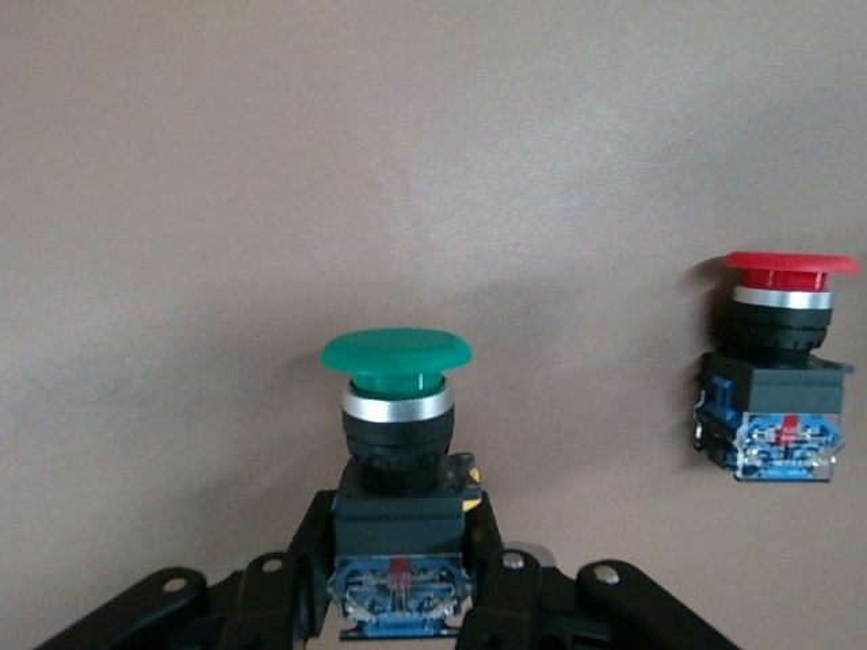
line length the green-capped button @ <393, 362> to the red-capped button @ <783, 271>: 13.2 centimetres.
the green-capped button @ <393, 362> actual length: 3.4 centimetres.
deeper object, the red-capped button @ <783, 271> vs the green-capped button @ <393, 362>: The red-capped button.
